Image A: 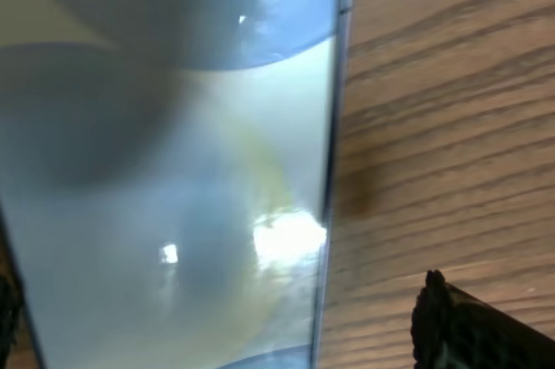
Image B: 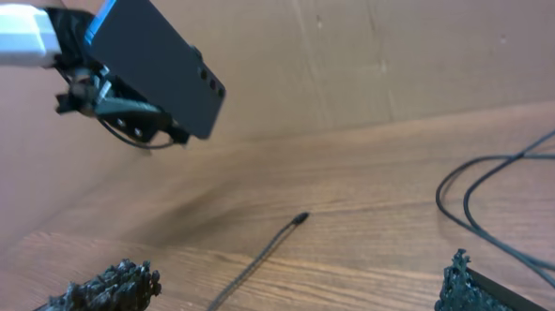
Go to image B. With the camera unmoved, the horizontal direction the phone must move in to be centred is right.
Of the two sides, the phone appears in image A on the left.
